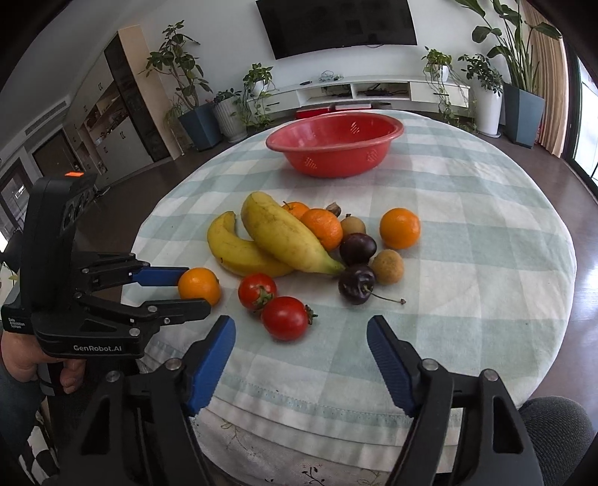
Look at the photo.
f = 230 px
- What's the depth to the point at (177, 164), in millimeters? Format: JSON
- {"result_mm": 2379}
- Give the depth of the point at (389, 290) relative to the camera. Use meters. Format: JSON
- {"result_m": 0.168}
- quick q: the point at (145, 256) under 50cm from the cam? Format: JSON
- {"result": true}
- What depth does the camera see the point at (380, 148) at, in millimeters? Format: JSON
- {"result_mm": 239}
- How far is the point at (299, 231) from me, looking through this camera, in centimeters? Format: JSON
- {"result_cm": 15.7}
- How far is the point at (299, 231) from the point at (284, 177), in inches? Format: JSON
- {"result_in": 7.9}
